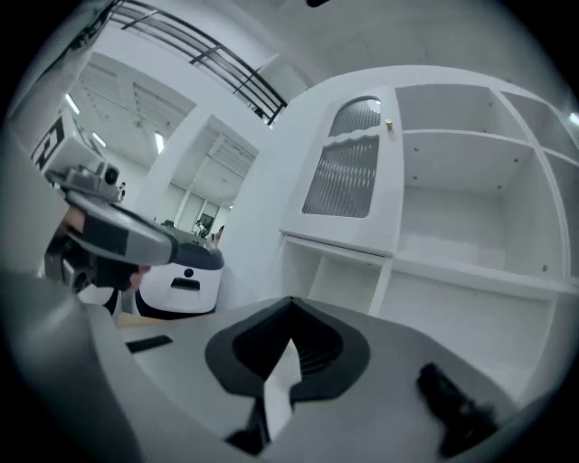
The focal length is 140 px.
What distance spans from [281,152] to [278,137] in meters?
0.478

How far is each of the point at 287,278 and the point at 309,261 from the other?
118mm

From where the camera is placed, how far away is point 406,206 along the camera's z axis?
0.398 m

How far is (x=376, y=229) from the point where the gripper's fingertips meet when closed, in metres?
0.214

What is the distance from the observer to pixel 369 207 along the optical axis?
254mm

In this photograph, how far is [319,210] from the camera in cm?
33.8

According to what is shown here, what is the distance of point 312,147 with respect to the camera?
1.469ft

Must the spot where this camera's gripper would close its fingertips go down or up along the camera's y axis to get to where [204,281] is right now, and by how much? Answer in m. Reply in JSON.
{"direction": "down", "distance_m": 0.251}

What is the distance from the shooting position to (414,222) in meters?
0.370

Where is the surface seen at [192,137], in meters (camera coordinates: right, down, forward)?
(-1.077, -1.021, 1.108)

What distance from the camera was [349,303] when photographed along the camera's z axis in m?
0.428

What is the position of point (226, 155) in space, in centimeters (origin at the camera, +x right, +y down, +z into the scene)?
(-118.6, -138.8, 216.3)

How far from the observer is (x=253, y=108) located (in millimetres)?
1676

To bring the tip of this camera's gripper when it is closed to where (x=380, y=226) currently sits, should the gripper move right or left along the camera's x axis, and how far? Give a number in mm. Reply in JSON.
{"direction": "right", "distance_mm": 171}

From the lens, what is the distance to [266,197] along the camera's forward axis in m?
1.100

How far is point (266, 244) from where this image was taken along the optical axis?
0.863 m

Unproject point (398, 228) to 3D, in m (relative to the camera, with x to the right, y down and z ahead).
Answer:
(0.189, -0.005, 0.206)

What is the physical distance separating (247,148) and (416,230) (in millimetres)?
2089

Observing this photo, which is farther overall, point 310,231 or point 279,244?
point 279,244

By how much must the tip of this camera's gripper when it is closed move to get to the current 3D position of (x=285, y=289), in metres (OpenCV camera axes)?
(-0.013, 0.139, 0.318)

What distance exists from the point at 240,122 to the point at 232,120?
0.342 feet

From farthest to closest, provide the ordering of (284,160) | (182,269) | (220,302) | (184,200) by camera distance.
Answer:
1. (184,200)
2. (284,160)
3. (220,302)
4. (182,269)

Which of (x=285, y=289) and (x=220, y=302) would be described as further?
(x=220, y=302)

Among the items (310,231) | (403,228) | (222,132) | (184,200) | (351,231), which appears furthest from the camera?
(184,200)

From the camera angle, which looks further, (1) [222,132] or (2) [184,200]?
(2) [184,200]

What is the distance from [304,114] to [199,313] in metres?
2.180

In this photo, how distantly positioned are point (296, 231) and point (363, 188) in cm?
19.5
